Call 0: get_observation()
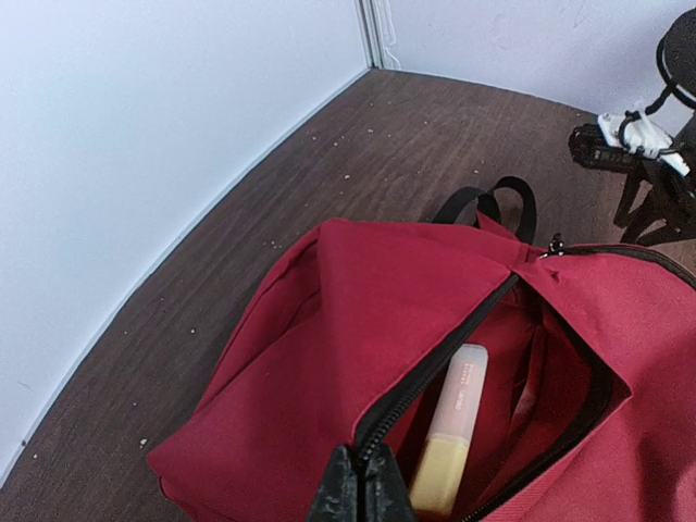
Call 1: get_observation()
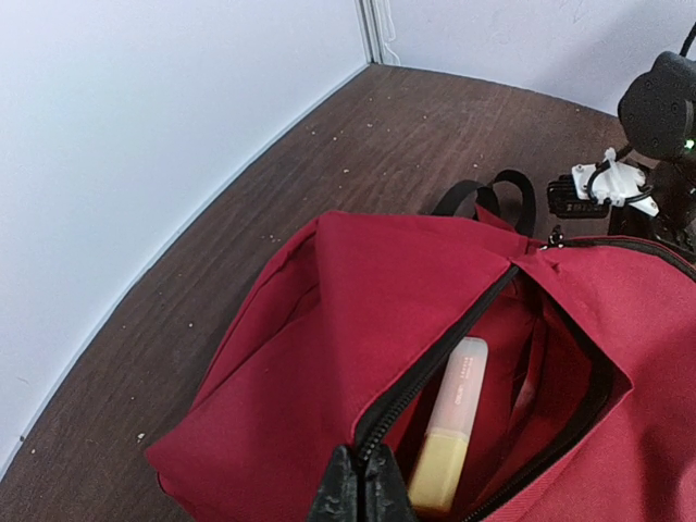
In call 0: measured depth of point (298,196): 48.4 cm
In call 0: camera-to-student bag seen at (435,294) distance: 17.5 cm
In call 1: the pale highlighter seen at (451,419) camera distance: 17.8 cm
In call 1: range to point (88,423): 32.9 cm
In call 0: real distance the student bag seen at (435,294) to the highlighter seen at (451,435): 7.6 cm
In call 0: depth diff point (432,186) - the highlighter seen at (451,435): 27.3 cm
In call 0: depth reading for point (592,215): 37.6 cm
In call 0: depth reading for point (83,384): 37.1 cm
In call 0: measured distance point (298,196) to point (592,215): 38.0 cm
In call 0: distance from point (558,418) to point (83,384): 51.3 cm
